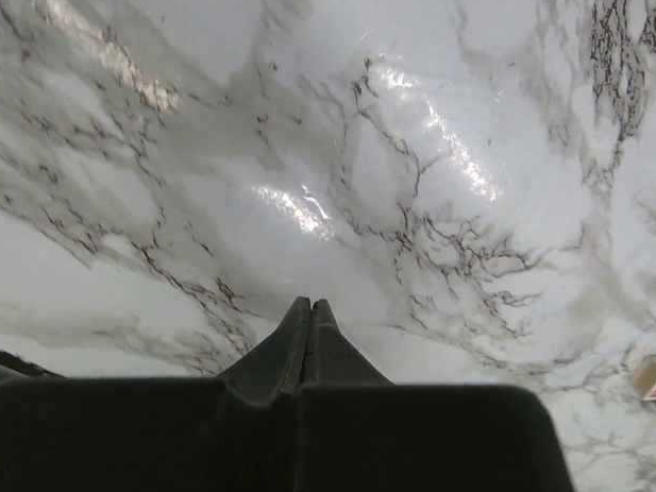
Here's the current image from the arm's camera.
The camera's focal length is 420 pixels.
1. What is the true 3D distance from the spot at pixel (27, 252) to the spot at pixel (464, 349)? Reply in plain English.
The spot at pixel (27, 252) and the spot at pixel (464, 349) are 240 mm apart.
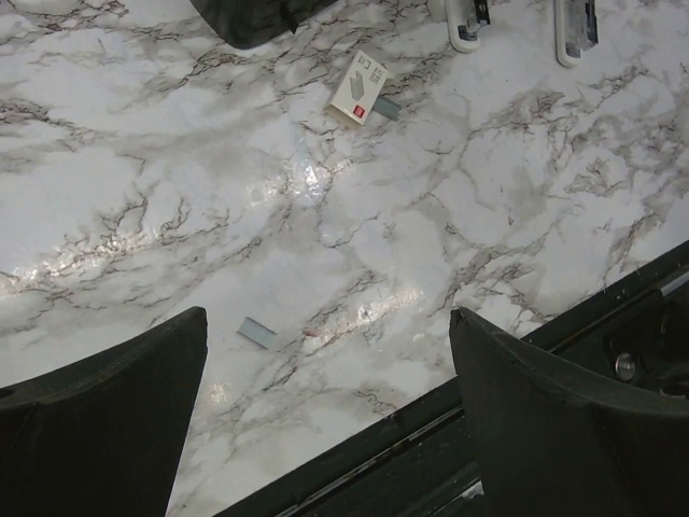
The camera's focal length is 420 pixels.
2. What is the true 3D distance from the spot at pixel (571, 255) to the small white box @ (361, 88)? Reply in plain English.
The spot at pixel (571, 255) and the small white box @ (361, 88) are 273 mm apart.
